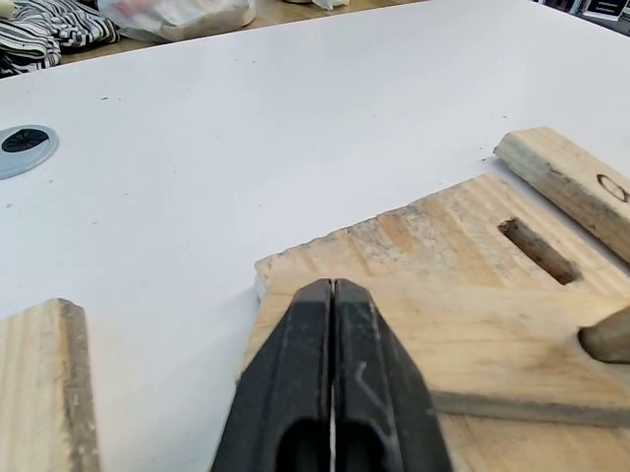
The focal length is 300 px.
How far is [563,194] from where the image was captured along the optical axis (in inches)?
7.14

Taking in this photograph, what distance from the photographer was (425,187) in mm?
195

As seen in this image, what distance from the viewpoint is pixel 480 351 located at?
9.2 cm

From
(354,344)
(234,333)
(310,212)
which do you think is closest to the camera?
(354,344)

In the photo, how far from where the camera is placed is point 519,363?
91 mm

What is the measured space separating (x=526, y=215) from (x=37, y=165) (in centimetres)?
29.4

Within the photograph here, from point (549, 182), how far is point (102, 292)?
258mm

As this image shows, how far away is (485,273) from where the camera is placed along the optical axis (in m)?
0.13

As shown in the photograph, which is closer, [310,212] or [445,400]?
[445,400]

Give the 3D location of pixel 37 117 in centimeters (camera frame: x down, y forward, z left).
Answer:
(-10.8, 22.5, 22.0)

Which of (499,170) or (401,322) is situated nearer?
(401,322)

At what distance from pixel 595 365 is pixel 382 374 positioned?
0.09 m

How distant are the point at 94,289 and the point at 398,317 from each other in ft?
0.46

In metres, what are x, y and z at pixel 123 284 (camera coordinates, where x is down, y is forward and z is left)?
(0.013, 0.145, 0.097)

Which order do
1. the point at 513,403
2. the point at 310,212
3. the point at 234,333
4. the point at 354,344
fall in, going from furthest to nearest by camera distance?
the point at 310,212 → the point at 234,333 → the point at 513,403 → the point at 354,344

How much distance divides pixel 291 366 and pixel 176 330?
92mm

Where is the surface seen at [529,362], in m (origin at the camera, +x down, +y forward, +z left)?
(0.032, 0.093, -0.063)

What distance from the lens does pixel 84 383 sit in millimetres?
113

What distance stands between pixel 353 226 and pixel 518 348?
0.08 m

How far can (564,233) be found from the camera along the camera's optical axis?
14.2cm

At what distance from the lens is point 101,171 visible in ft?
0.63

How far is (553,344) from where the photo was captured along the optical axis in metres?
0.10

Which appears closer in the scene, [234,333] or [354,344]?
[354,344]
